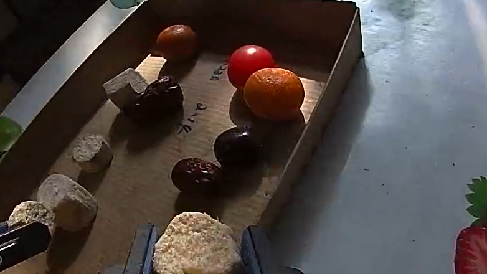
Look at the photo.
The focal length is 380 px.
Ranking the small dark fruit at x=193, y=173 and the cardboard tray by distance from the camera, which comes out farther? the cardboard tray
wondering how long the beige chunk at x=75, y=210 is
Answer in centimetres. around 4.2 cm
